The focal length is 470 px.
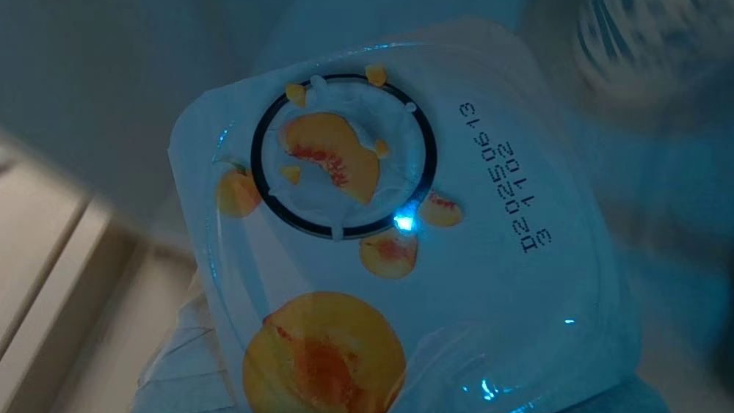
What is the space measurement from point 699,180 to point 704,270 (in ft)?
0.10

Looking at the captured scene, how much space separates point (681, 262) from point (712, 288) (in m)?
0.01

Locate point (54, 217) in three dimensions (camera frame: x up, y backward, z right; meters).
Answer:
(-0.006, -0.255, -0.175)

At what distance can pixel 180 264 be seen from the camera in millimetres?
241

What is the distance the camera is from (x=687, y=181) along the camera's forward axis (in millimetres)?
176

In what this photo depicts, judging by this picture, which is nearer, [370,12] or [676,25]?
[676,25]

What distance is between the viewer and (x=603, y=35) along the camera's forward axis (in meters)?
0.17

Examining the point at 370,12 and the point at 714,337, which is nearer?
the point at 714,337

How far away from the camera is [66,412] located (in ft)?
0.70

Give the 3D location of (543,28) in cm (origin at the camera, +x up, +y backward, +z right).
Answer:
(7.2, -20.4, 7.1)

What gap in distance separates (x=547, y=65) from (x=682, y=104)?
0.162ft

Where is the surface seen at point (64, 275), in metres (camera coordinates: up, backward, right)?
(-0.032, -0.214, -0.143)

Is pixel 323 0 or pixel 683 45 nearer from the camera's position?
pixel 683 45

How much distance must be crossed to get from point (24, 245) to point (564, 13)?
0.29 m

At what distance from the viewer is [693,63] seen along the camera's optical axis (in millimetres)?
160

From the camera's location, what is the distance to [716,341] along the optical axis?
0.16 metres

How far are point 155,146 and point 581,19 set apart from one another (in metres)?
0.17

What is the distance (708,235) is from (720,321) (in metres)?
0.03

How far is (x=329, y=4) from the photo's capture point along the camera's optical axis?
0.711 feet

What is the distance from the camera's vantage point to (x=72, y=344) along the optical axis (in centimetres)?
21.6

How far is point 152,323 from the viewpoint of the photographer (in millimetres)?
228
